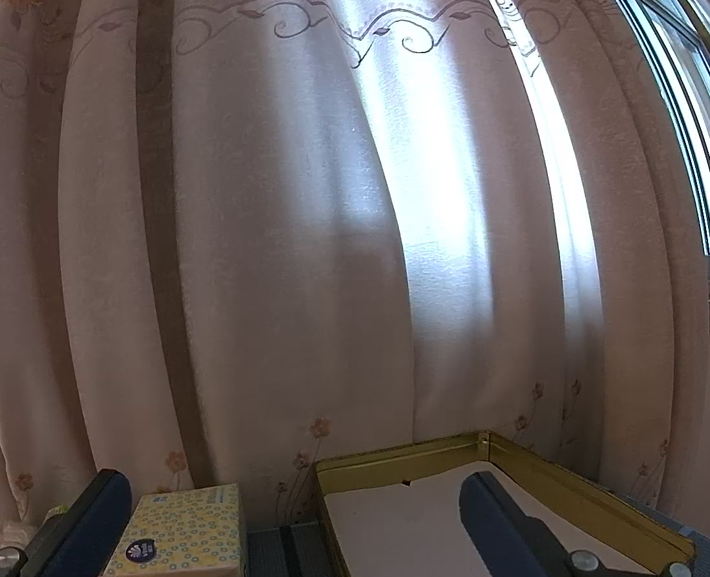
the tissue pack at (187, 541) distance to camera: 205 mm.
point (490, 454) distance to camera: 387 mm.
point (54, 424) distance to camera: 261 mm.
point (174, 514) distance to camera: 241 mm.
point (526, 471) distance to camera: 324 mm.
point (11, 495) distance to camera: 243 mm.
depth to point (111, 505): 75 mm.
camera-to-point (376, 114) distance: 383 mm.
